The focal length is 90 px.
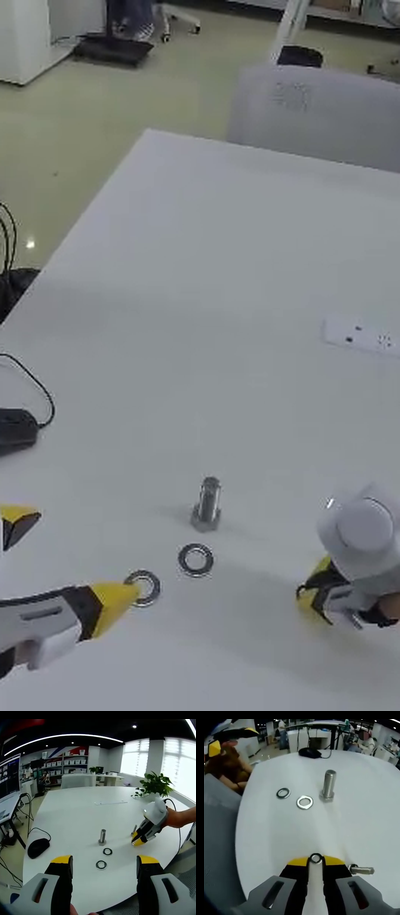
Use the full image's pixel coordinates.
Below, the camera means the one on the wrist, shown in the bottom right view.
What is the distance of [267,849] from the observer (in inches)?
5.61

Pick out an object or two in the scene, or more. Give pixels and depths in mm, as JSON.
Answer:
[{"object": "small washer", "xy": [316, 859], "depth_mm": 126}, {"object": "large bolt", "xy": [328, 785], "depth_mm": 144}, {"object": "small bolt", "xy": [362, 870], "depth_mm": 75}]

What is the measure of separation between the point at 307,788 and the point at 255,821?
144 mm

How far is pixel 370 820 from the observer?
0.474 ft

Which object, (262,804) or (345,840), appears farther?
(262,804)

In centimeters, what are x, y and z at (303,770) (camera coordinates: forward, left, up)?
(25.0, -0.1, 14.8)

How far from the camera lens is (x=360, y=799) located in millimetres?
173

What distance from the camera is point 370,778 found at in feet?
0.709

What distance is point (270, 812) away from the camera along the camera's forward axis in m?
0.182

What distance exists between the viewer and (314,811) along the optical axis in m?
0.170

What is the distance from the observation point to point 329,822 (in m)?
0.155

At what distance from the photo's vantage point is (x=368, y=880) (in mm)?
88

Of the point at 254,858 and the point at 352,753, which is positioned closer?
the point at 254,858

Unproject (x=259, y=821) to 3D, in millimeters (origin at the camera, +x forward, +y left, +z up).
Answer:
(175, 94, -9)

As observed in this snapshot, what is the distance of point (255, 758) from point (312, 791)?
13.558ft

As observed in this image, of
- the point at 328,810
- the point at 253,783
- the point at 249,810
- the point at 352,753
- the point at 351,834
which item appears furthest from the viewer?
the point at 352,753

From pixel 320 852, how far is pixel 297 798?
0.125m

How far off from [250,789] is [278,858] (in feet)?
0.753
